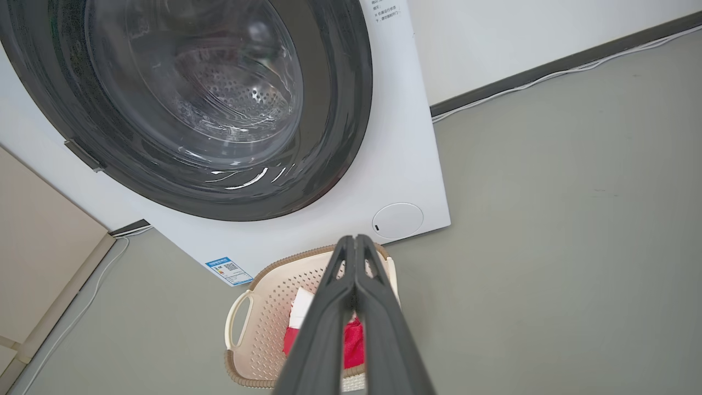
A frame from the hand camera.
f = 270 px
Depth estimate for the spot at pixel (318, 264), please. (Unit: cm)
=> 54.3 centimeters.
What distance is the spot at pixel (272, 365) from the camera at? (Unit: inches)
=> 19.2 inches.
